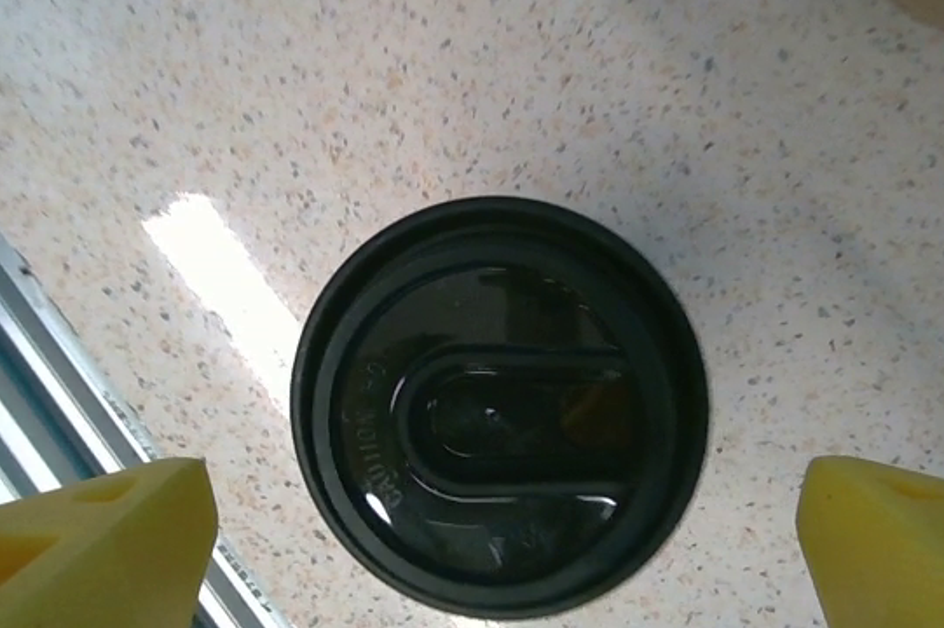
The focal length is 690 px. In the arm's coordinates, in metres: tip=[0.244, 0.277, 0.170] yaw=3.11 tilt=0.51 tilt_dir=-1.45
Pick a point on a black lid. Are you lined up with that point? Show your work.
Black lid: at (501, 400)
Where the gripper would land: (522, 424)
Error right in the picture ≈ -0.004 m
Error up in the picture ≈ 0.004 m
Picture right, in the arm's axes = (cos(yaw), sin(yaw)) = (cos(3.11), sin(3.11)) = (-1.000, 0.032)
Picture up, in the arm's axes = (-sin(yaw), cos(yaw)) = (-0.032, -1.000)
Move = error right × picture right + error up × picture up = -0.004 × (-1.000, 0.032) + 0.004 × (-0.032, -1.000) = (0.004, -0.004) m
Target = tip + move = (0.244, 0.277) + (0.004, -0.004) = (0.248, 0.273) m
Length of the move = √(0.004² + (-0.004)²) = 0.006 m
Lined up (within 0.02 m)? 0.006 < 0.02, so yes
